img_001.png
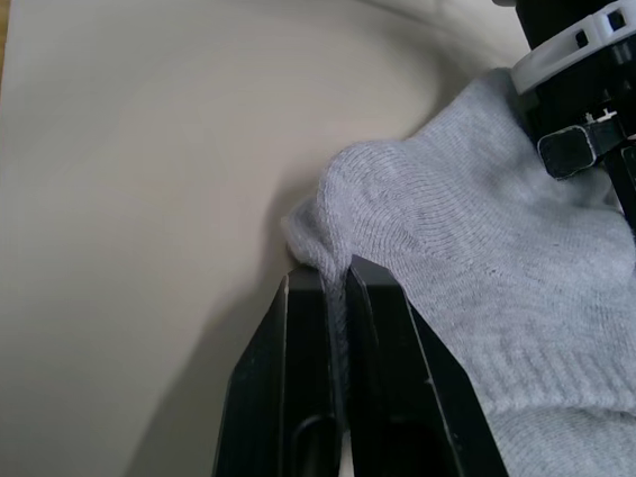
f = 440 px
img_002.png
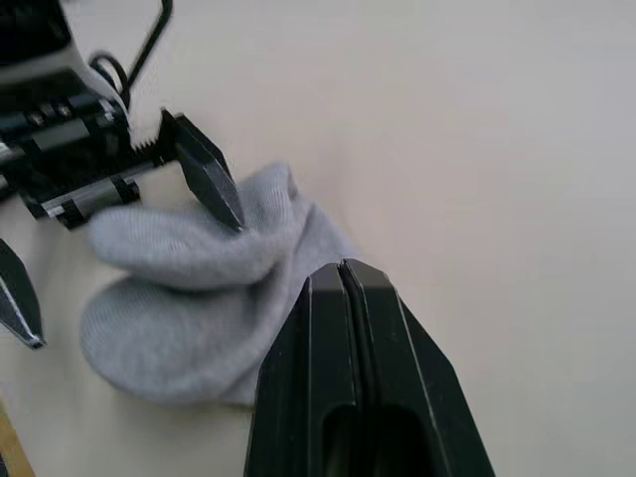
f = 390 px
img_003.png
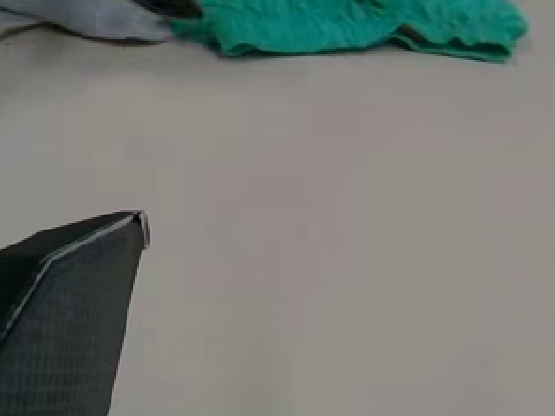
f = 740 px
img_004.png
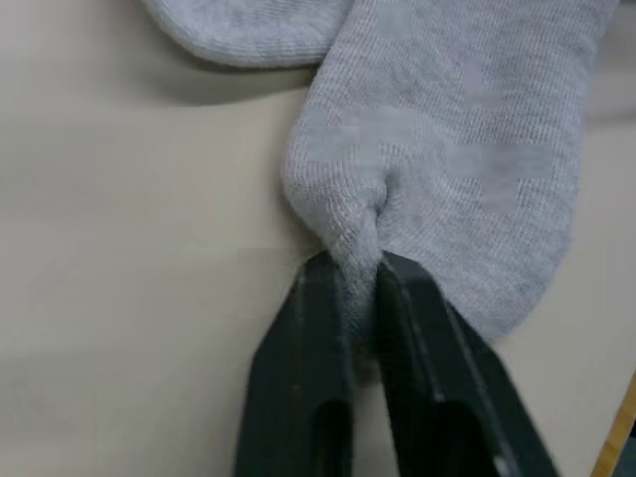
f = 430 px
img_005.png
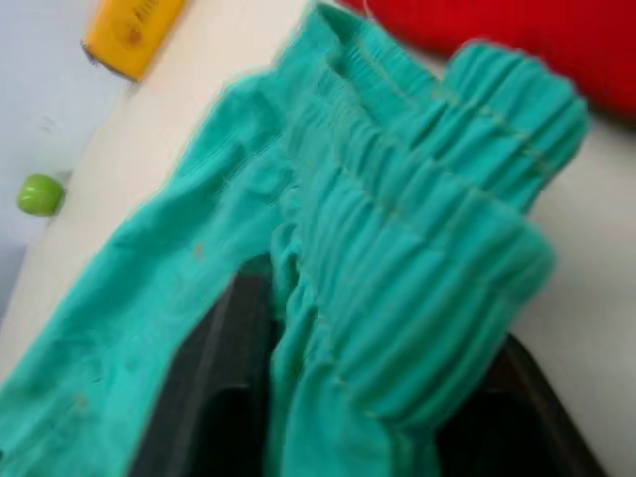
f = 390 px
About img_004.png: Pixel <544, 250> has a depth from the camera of 10.6 cm.
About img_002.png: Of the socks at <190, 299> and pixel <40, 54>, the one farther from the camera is pixel <40, 54>.
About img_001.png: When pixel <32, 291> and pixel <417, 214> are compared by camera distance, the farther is pixel <417, 214>.
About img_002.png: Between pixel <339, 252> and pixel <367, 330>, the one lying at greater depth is pixel <339, 252>.
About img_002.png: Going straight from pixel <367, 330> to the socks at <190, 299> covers 8.3 cm.
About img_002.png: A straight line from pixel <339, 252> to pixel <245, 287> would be 4.4 cm long.
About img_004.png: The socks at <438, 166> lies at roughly 11.2 cm from the camera.
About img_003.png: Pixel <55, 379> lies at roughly 7.6 cm from the camera.
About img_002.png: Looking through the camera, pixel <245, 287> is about 14.2 cm away.
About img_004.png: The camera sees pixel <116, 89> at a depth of 10.7 cm.
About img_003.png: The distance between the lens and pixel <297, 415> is 23.8 cm.
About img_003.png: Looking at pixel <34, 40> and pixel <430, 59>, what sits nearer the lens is pixel <34, 40>.
